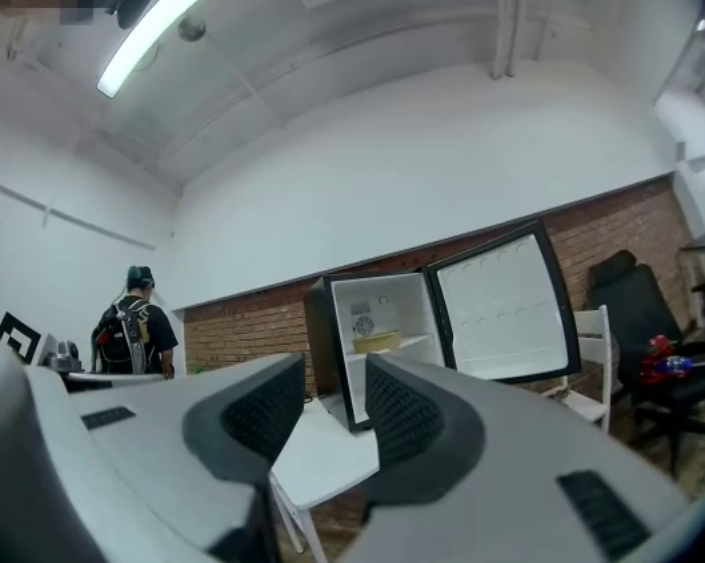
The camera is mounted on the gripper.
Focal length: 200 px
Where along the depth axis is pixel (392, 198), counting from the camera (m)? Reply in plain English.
Relative to the camera, pixel (392, 198) sits at a depth of 1.247 m.
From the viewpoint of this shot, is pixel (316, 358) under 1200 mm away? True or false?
true
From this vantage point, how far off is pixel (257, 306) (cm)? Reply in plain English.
In this image, the depth of pixel (257, 306) is roughly 153.0 cm.
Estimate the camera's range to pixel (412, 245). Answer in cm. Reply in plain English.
Pixel (412, 245) appears at a camera distance of 118.8 cm.
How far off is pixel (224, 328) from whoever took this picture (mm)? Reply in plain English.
Looking through the camera, pixel (224, 328) is about 1597 mm away.
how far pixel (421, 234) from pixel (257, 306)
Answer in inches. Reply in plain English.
Between pixel (421, 234) and pixel (257, 306), the distance is 52.5 in.
